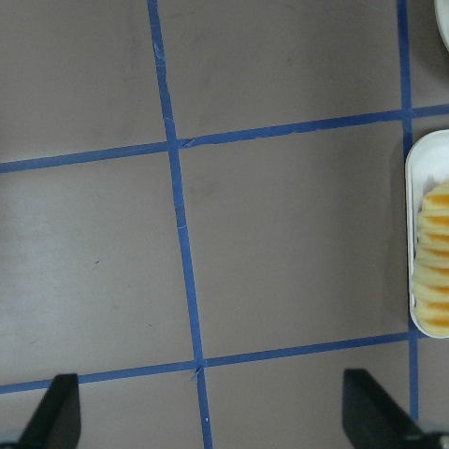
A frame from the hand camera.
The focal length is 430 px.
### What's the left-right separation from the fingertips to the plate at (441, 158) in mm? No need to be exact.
Seen from the wrist camera, the plate at (441, 158) is offset from the fingertips by 254 mm right.

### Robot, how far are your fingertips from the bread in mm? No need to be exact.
Distance from the claw tips to the bread is estimated at 358 mm.

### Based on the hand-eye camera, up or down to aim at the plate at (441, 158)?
In the wrist camera frame, the gripper points at the plate at (441, 158) by going up.

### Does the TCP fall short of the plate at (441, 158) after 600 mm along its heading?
no

